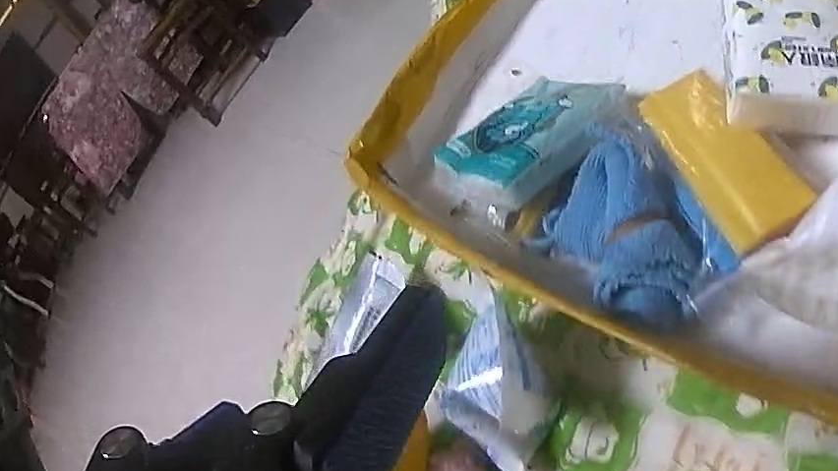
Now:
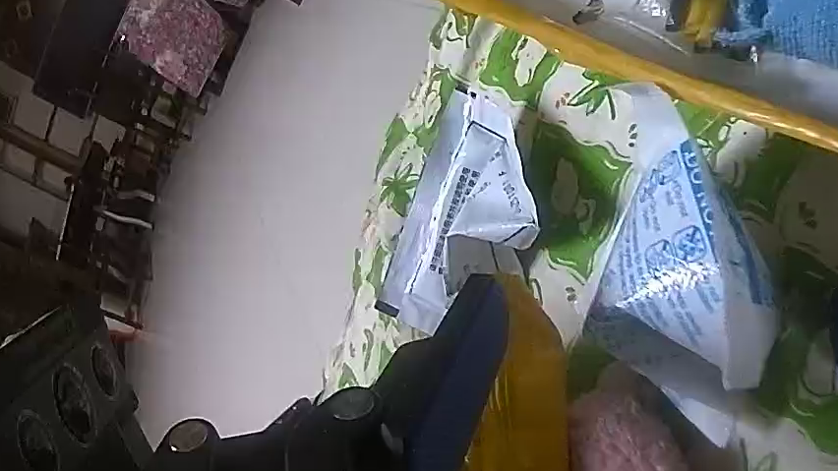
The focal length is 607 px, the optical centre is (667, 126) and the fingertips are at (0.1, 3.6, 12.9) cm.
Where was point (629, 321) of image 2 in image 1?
[462, 401]
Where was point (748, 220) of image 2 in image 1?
[536, 349]
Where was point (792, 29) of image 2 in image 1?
[567, 239]
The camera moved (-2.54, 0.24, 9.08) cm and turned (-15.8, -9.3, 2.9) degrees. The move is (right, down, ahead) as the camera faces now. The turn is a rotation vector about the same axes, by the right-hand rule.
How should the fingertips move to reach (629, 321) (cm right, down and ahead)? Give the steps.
Match in image 1: (462, 401)
Lens distortion: too large to triangulate
Estimated depth ~ 11.0 cm
Right of the camera ~ -0.7 cm
Down from the camera ~ 3.7 cm
From the fingertips = (right, down, depth) - fingertips = (-0.7, 3.7, 11.0) - (0.1, 3.6, 12.9) = (-0.8, 0.1, -1.9) cm
Between the fingers? yes
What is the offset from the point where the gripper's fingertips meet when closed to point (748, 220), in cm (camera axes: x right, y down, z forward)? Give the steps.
Match in image 1: (536, 349)
Lens distortion: too large to triangulate
Estimated depth ~ 13.9 cm
Right of the camera = (x - centre x) * depth / focal length = (748 - 667) * 13.9 / 607 = 1.9 cm
Down from the camera = (y - centre y) * depth / focal length = (220 - 126) * 13.9 / 607 = 2.2 cm
From the fingertips = (right, down, depth) - fingertips = (1.9, 2.2, 13.9) - (0.1, 3.6, 12.9) = (1.8, -1.4, 1.0) cm
Between the fingers? maybe
